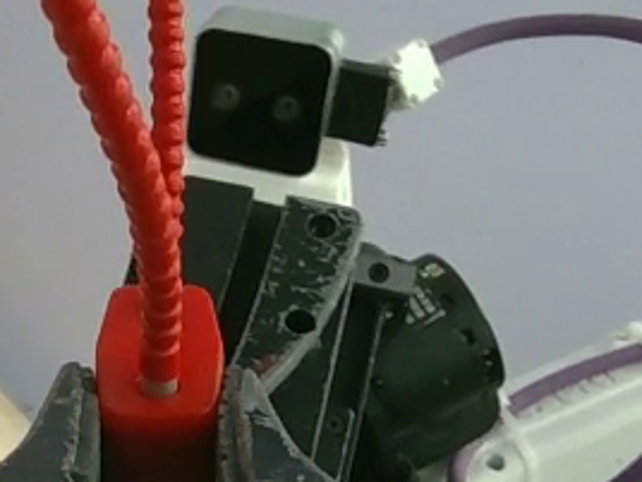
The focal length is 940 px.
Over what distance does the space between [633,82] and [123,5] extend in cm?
42.2

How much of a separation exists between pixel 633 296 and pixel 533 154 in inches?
5.41

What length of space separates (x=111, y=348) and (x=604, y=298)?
71.1cm

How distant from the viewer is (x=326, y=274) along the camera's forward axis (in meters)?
0.242

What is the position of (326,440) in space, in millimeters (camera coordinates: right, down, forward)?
(1, 52, 245)

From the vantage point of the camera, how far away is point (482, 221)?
0.796m

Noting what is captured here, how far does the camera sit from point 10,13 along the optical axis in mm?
807

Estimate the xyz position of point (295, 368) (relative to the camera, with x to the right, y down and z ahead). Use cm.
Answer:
(-0.6, 2.9, 21.8)

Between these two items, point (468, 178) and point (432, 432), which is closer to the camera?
point (432, 432)

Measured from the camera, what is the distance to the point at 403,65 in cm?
29.6

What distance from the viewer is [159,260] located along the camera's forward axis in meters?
0.110

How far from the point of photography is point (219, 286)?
9.24 inches

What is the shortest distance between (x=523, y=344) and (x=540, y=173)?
138mm

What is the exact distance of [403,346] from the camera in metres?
0.324

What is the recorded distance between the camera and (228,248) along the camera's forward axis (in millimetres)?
243

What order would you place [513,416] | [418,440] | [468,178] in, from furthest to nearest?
1. [468,178]
2. [513,416]
3. [418,440]

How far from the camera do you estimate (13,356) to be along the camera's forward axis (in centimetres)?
80.6

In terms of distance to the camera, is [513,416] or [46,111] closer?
[513,416]

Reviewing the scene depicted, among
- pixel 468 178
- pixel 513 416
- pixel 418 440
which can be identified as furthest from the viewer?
pixel 468 178

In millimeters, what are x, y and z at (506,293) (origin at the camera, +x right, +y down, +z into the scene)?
(147, 44, 797)

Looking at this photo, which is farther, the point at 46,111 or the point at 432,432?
the point at 46,111

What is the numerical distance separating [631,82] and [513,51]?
3.68 inches
